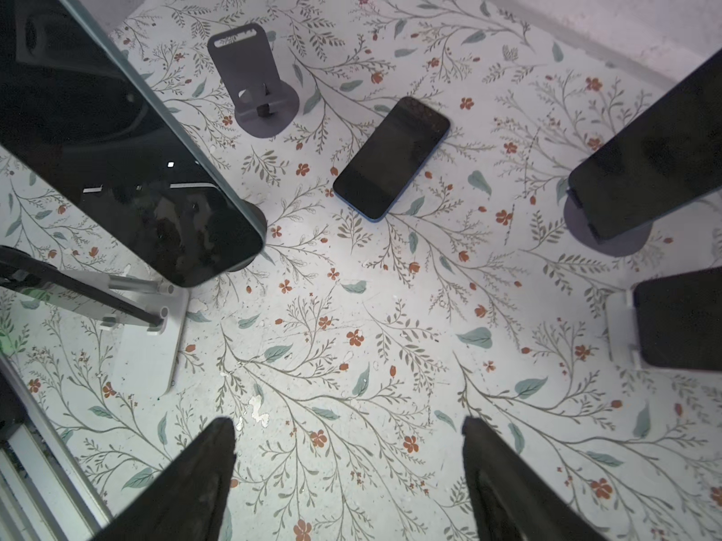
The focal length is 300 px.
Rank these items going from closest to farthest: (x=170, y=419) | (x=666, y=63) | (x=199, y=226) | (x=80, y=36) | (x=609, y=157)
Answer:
(x=80, y=36), (x=199, y=226), (x=609, y=157), (x=170, y=419), (x=666, y=63)

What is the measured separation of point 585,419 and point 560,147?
0.867ft

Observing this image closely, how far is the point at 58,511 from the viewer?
0.973ft

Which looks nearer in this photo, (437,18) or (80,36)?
(80,36)

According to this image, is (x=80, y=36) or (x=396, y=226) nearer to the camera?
(x=80, y=36)

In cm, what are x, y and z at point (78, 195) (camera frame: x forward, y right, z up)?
(15.3, -15.0, 3.7)

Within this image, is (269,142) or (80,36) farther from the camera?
(269,142)

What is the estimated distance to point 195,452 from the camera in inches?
2.97

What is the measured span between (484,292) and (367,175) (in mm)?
174

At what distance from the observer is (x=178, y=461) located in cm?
7.2

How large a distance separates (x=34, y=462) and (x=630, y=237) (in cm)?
65.5

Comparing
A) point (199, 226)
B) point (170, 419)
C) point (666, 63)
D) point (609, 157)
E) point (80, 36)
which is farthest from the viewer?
point (666, 63)

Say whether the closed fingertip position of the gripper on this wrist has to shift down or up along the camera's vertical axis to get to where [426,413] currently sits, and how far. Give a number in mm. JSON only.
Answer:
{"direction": "down", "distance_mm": 80}

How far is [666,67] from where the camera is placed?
1.226 ft

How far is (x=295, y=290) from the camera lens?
33.0cm

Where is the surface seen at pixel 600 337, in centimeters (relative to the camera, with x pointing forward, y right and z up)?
(30.1, 22.9, -6.0)

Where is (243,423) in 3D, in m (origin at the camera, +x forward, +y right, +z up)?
(0.304, -0.119, -0.144)

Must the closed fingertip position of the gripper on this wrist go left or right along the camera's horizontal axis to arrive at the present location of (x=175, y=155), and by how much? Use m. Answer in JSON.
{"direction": "left", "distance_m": 0.087}

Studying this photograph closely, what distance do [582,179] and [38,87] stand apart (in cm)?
38.3

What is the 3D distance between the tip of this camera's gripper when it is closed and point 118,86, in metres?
0.159

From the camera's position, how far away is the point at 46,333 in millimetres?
339

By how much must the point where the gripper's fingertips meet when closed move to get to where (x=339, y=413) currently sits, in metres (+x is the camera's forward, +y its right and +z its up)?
(0.205, -0.017, -0.083)

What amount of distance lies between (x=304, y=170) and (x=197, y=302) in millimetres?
189

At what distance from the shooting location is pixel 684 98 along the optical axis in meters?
0.211

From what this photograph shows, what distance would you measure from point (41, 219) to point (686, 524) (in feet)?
2.421

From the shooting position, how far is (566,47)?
375 mm

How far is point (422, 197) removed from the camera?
34.4 centimetres
